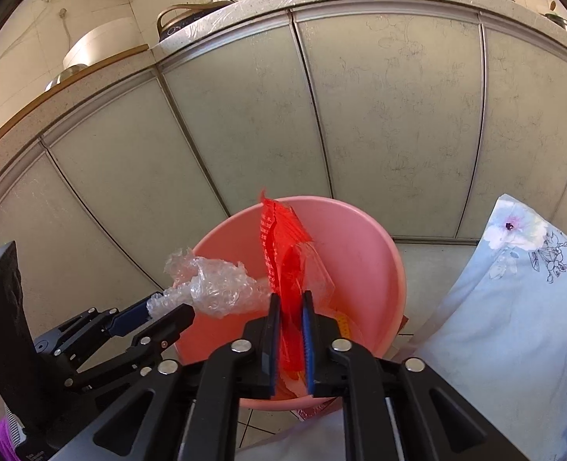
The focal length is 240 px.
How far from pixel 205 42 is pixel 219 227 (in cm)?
46.5

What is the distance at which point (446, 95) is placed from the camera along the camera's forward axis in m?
0.356

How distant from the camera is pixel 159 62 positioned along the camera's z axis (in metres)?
0.454

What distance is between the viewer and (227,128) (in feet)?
1.914

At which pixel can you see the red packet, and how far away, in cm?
[285, 254], 12.3 cm

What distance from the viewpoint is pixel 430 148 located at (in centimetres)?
46.2

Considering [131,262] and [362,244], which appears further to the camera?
[131,262]

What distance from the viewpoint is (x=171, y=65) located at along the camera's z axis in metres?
0.463

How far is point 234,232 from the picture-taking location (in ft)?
0.940

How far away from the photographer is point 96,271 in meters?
0.383

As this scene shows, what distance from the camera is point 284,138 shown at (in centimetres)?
56.7

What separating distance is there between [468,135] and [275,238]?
553 millimetres

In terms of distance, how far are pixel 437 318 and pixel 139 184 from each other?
1.995ft

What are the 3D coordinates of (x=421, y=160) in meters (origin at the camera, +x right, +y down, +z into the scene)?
(0.331, -0.173, 0.493)

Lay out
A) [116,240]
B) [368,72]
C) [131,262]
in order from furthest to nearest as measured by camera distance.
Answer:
[131,262] > [116,240] > [368,72]

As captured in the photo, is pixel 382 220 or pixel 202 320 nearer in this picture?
pixel 202 320

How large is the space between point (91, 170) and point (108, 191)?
6.4cm

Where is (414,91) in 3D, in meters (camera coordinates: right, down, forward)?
(0.269, -0.292, 0.383)
